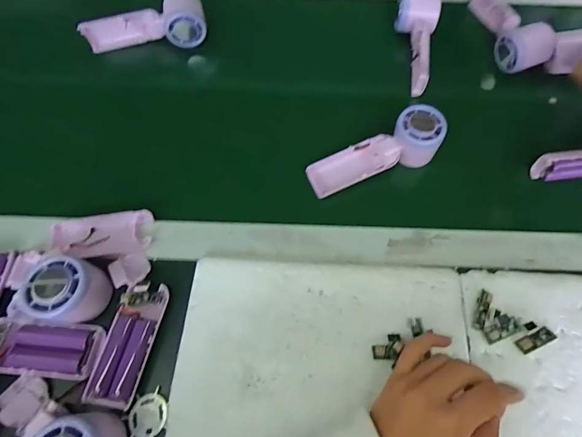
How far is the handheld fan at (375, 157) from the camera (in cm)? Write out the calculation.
Edges: (315, 195), (446, 118)
Physical span ≈ 18.2 cm
Span in pixels = √((446 − 315)² + (195 − 118)²) = 152 px
Focal length ≈ 370 px
Depth = focal length × physical span / span in pixels = 370 × 18.2 / 152 = 44.3 cm
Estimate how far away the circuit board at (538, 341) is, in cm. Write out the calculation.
Edges: (518, 349), (552, 331)
Physical span ≈ 3.7 cm
Span in pixels = √((552 − 518)² + (349 − 331)²) = 38 px
Depth = focal length × physical span / span in pixels = 370 × 3.7 / 38 = 36.0 cm
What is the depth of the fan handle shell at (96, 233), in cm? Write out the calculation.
Edges: (50, 241), (153, 229)
Physical span ≈ 11.0 cm
Span in pixels = √((153 − 50)² + (241 − 229)²) = 104 px
Depth = focal length × physical span / span in pixels = 370 × 11.0 / 104 = 39.1 cm
